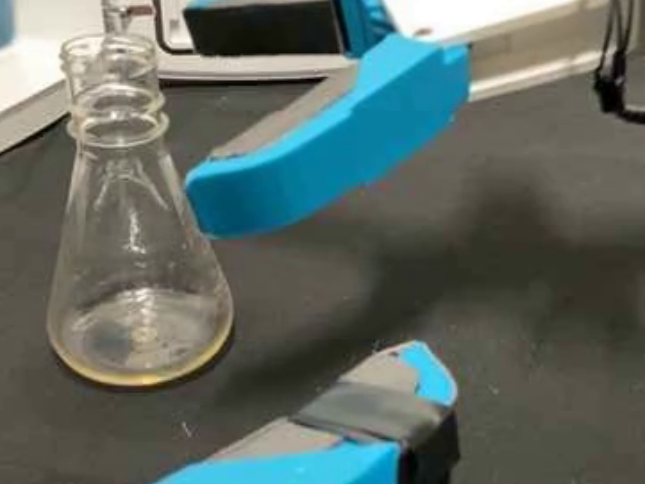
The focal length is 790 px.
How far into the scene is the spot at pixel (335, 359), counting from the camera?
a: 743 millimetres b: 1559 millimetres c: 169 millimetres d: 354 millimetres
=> d
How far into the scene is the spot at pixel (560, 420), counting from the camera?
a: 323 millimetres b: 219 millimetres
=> a
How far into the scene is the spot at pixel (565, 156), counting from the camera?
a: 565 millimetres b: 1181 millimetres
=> a
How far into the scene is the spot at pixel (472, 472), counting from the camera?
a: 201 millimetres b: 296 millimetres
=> b
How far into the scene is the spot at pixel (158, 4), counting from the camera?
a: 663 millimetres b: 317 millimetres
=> a
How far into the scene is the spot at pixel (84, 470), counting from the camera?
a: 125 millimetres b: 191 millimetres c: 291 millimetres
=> c
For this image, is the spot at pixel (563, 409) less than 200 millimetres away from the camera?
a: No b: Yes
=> a
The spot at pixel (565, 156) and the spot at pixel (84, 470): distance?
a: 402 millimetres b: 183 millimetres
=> a
